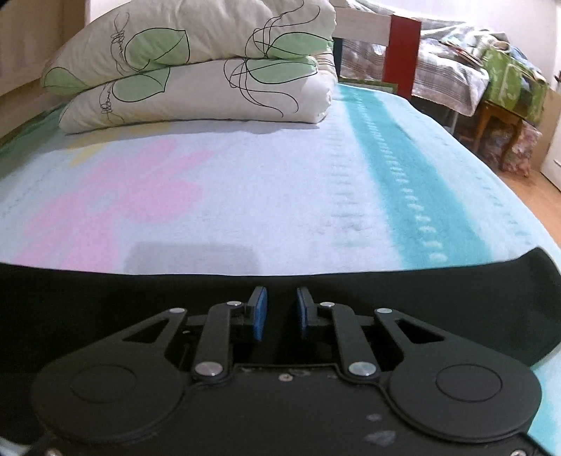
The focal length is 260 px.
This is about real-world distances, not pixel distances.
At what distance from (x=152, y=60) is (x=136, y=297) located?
0.447m

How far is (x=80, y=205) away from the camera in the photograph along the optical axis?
0.778 feet

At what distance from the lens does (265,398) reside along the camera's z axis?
4.7 cm

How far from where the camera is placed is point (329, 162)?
320mm

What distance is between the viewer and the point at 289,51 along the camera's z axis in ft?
1.218

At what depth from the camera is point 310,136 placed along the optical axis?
389 millimetres

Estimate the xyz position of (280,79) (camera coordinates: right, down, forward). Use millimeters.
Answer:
(-9, -254, 380)

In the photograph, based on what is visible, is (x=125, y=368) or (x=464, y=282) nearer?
(x=125, y=368)

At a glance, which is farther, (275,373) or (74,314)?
(74,314)

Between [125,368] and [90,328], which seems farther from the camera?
[90,328]

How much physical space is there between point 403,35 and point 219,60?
68.7 centimetres

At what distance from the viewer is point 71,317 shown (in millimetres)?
122

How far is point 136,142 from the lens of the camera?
1.217 feet

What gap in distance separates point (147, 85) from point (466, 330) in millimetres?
566

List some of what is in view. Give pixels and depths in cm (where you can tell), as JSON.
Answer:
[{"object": "wooden stool", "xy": [497, 119]}, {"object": "pants", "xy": [105, 301], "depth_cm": 13.4}]

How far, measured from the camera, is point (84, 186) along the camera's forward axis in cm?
26.8

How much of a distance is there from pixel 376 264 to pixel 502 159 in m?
1.896

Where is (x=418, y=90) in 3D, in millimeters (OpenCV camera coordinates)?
(652, -694, 1023)
